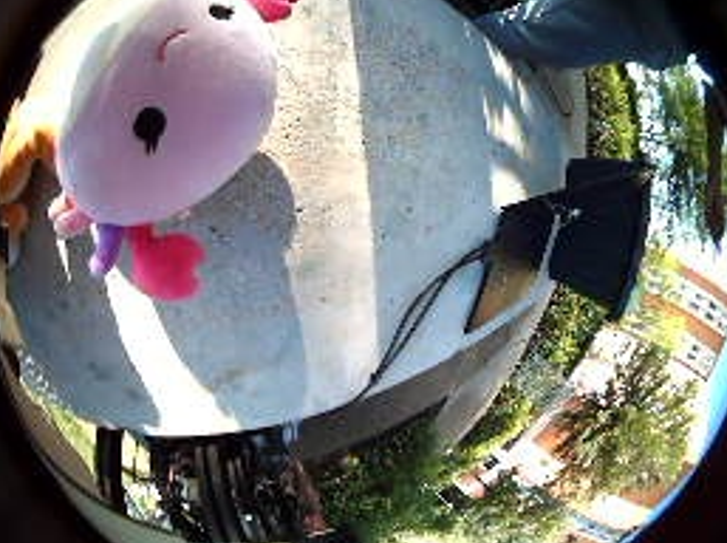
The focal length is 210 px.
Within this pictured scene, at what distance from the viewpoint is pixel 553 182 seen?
414 millimetres

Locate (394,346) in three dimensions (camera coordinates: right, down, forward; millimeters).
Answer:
(40, 98, 270)

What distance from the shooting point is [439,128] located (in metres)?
0.19

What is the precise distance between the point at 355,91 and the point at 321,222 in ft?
0.37

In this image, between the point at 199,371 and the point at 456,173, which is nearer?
the point at 199,371

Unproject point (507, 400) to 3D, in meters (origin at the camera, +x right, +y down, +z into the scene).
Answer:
(3.116, 2.932, 3.719)

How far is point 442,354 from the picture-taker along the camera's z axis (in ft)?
1.30

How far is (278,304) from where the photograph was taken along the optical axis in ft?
0.58

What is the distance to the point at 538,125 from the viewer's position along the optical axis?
11.72 inches

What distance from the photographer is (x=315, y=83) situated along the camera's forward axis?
0.12 m

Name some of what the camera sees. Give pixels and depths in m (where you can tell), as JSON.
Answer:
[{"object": "concrete table", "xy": [377, 185], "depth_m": 0.178}, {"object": "pink plush toy", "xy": [162, 100]}]

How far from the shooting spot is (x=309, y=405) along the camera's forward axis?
264 mm

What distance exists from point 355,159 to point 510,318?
2.225ft

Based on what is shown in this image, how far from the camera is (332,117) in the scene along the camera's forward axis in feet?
0.45

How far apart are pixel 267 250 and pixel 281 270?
0.067 ft

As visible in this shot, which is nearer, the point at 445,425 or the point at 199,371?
the point at 199,371

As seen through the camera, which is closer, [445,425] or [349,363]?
[349,363]

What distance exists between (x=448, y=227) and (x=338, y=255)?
0.14 m
